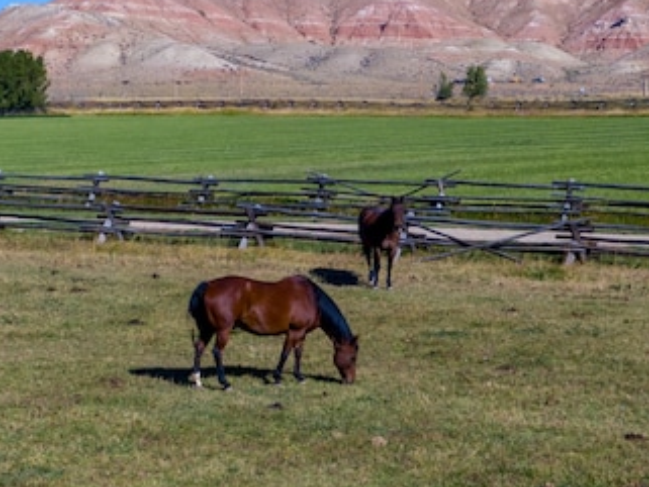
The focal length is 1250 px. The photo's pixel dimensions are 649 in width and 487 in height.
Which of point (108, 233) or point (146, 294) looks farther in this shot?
point (108, 233)

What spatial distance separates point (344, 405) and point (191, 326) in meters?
5.33

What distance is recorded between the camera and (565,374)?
14.8m

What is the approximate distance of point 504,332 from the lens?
57.2 ft

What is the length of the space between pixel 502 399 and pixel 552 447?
195 cm

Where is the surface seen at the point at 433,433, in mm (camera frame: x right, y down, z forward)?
(1064, 1842, 12222)

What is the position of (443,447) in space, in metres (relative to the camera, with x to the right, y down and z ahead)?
(1.12, 1.90, 11.75)

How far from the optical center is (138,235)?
30411 mm

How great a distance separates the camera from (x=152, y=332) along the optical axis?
17.8 meters

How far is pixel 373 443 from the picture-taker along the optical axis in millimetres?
11878

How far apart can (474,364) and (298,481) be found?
17.1ft

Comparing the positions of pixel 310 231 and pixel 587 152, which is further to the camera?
pixel 587 152

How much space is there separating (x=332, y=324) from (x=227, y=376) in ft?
5.08

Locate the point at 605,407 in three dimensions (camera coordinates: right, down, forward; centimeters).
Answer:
(298, 174, 1324)

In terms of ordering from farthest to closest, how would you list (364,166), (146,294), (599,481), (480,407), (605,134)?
(605,134), (364,166), (146,294), (480,407), (599,481)

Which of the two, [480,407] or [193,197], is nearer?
[480,407]

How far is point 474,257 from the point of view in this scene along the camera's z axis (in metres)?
26.2

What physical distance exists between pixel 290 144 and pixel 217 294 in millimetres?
57106

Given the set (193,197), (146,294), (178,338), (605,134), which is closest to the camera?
(178,338)

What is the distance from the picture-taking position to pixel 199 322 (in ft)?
45.2

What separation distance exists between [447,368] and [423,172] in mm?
32866

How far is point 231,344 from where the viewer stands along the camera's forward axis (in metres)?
16.9

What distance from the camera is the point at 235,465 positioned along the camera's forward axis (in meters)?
11.2
